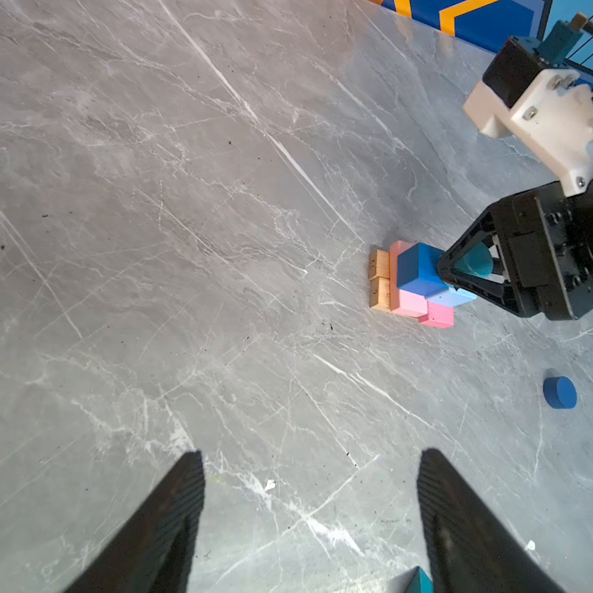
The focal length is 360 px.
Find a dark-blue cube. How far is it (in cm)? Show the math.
Pixel: (416, 262)
Edge pixels: (416, 244), (423, 296)
Size in pixels = √((423 - 416)² + (296 - 244)²) = 52 px
Physical size ≈ 4.3 cm
Depth = focal length · physical size / size in pixels = 360 · 4.3 / 52 = 29.8 cm
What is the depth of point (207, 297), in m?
0.27
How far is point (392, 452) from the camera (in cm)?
29.4
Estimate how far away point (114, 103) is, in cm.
29.2
